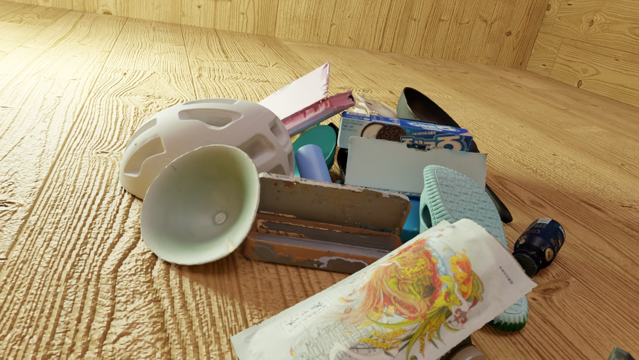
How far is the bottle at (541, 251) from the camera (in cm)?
69.0
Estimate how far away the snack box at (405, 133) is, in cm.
80.2
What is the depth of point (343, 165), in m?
0.795
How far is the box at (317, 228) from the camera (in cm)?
61.5
